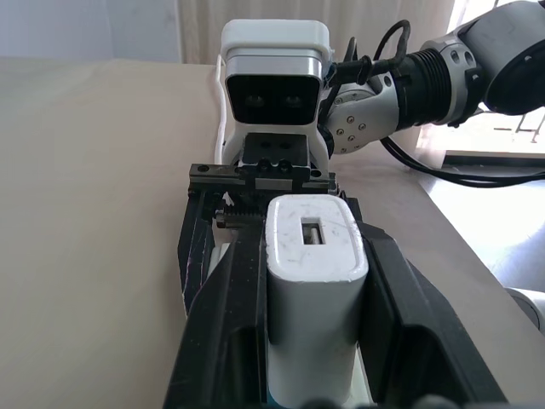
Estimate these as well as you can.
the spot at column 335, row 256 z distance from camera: 73 millimeters
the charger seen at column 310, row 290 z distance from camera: 69 millimeters
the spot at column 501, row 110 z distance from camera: 254 millimeters
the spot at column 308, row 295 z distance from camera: 69 millimeters
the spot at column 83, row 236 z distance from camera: 213 millimeters
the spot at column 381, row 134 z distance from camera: 265 millimeters
